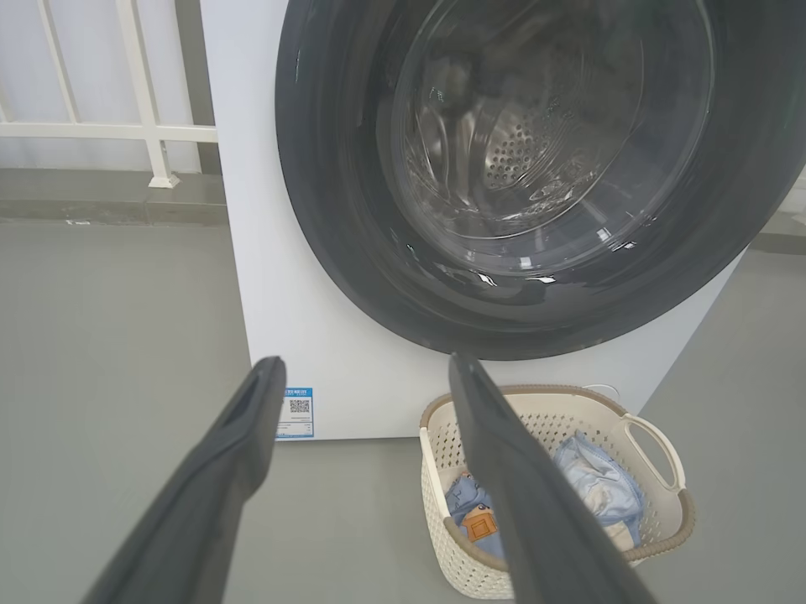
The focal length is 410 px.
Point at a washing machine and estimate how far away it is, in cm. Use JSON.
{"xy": [511, 162], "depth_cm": 43.9}
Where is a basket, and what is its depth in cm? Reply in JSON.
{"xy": [560, 409], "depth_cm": 57.3}
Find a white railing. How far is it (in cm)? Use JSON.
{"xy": [149, 131], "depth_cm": 101.0}
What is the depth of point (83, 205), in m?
1.05
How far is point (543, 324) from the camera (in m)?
0.46
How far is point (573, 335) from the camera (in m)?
0.46
